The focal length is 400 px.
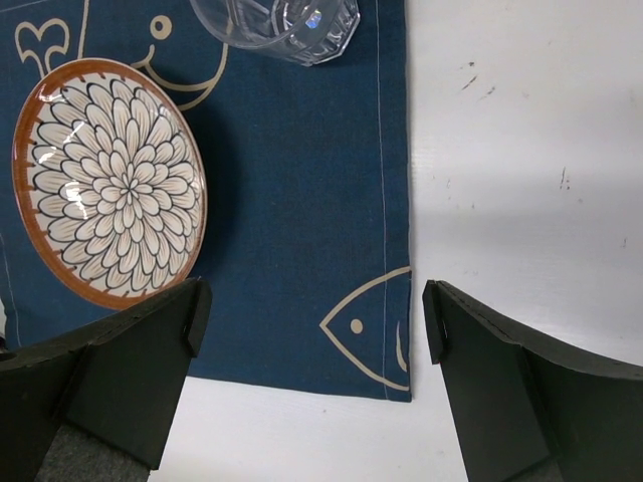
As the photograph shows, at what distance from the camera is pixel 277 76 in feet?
0.961

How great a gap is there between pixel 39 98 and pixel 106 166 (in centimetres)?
7.2

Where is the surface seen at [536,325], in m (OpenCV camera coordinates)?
(0.142, 0.061, 0.271)

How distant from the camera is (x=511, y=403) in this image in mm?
82

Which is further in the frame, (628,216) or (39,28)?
(39,28)

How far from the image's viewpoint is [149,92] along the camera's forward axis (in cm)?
30.2

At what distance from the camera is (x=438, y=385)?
0.989 ft

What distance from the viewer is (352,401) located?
1.079 feet

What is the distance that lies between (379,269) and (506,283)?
0.089 m

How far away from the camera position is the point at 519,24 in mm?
240

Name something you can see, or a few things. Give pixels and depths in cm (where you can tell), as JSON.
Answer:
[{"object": "placemat", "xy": [301, 201], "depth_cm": 30.6}, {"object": "glass", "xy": [276, 24]}, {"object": "plate", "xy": [110, 181], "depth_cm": 35.4}]

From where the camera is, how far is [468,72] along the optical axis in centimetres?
25.4

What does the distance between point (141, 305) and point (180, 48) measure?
273 millimetres

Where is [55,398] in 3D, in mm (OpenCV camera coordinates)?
(-51, 30, 72)

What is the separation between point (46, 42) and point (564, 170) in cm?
44.2

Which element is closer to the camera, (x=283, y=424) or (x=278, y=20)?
(x=278, y=20)

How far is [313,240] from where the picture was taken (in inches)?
12.16

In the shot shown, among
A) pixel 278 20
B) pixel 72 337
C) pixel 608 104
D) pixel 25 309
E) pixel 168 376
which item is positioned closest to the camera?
pixel 72 337
